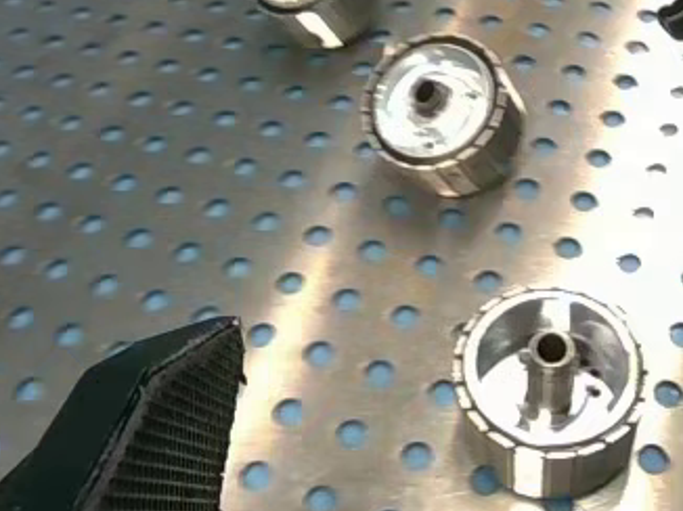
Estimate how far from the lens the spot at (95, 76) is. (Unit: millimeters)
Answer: Roughly 272 mm.
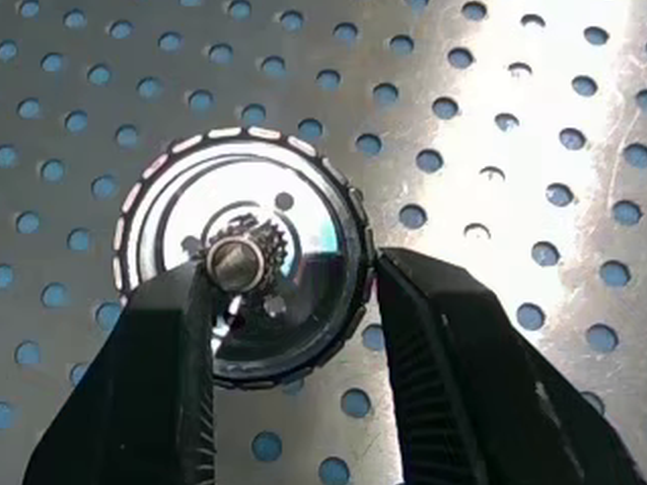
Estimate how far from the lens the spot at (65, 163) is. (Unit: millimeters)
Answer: Roughly 205 mm.
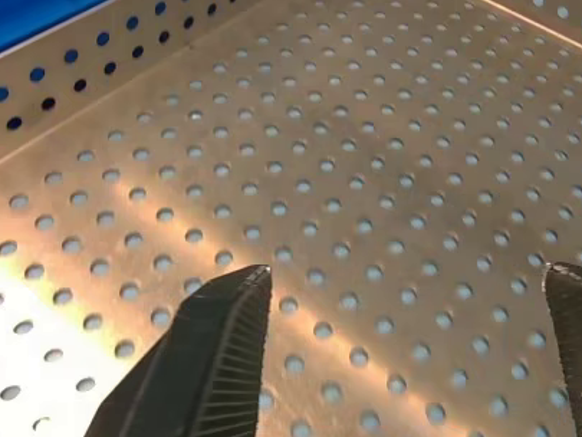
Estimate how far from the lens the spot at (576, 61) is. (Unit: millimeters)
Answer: Roughly 303 mm.
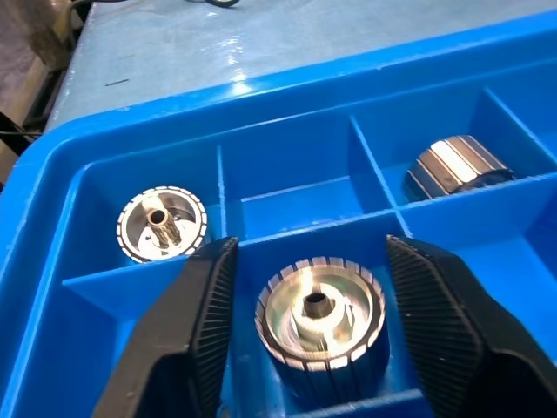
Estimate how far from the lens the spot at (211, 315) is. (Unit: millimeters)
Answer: Roughly 71 mm.
